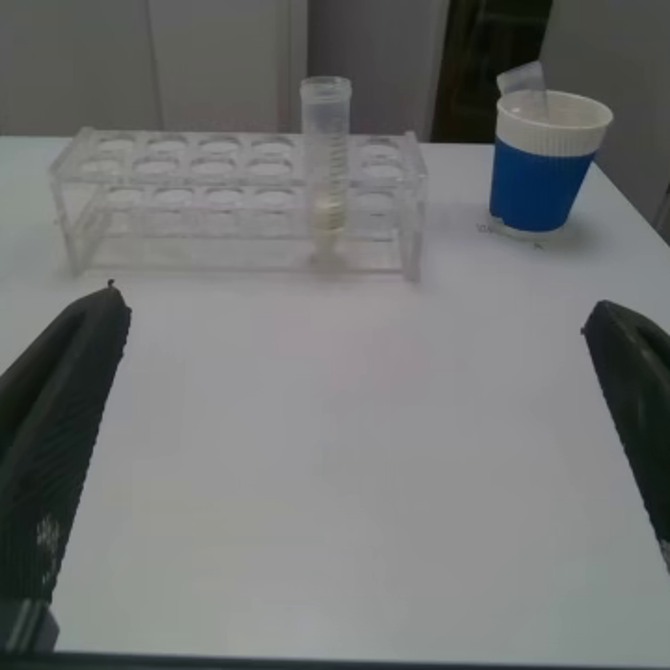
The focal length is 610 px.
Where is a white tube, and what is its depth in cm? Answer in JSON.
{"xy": [326, 159], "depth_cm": 37.7}
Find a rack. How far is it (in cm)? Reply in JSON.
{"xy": [237, 196], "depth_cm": 39.6}
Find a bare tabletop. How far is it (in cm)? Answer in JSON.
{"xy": [348, 373], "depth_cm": 34.2}
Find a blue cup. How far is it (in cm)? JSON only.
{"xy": [548, 166], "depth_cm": 41.5}
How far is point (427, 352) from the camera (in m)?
0.358
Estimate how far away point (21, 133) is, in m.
1.405
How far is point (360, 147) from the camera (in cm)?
42.2
